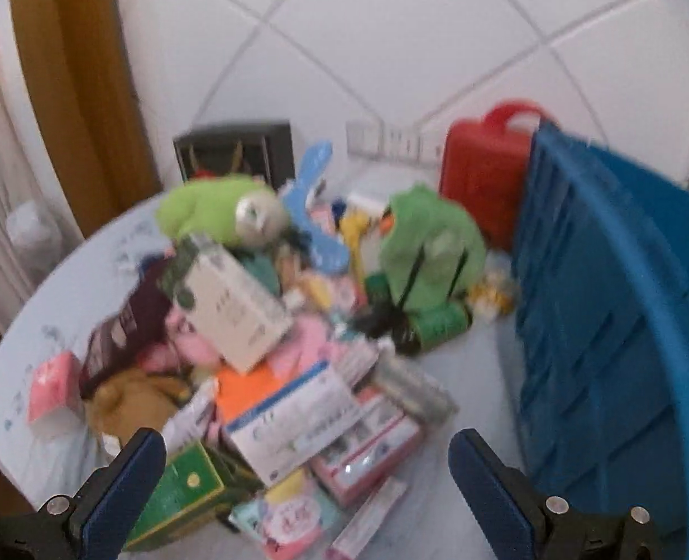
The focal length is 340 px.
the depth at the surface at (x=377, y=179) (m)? ~0.795 m
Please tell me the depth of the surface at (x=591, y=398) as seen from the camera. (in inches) ~6.9 in
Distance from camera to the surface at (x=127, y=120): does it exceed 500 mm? yes
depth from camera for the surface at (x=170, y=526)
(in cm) ~22.4 cm
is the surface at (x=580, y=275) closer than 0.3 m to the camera yes
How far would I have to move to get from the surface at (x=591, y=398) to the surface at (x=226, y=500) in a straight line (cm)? ~30.7 cm
